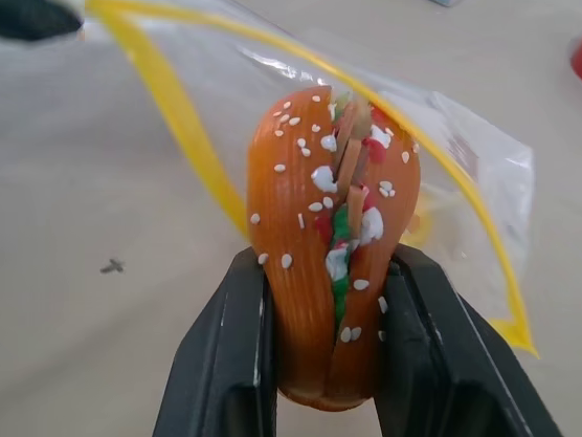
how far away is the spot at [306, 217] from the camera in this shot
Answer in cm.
That's 6.8 cm.
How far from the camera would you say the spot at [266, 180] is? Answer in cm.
Estimated at 7.3 cm.
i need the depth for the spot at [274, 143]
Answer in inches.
3.0 in or so.
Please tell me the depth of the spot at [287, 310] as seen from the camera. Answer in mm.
68 mm from the camera.
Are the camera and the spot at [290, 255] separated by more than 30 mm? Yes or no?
Yes.
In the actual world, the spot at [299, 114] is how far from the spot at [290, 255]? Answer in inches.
Around 1.1 in.
